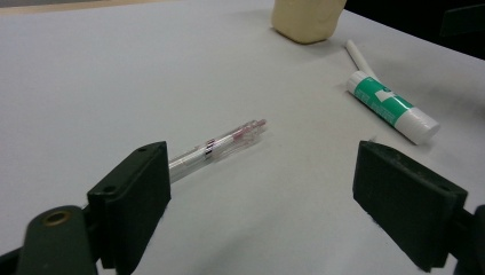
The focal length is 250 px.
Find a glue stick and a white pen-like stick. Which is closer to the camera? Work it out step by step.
Glue stick: at (403, 116), depth ≈ 23.1 cm
White pen-like stick: at (357, 57), depth ≈ 34.9 cm
Comparison: 23.1 < 34.9
Closer: glue stick
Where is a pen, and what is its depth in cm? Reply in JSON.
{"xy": [239, 138], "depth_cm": 20.7}
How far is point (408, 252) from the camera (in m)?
0.073
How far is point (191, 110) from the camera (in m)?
0.226
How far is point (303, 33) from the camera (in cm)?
36.6
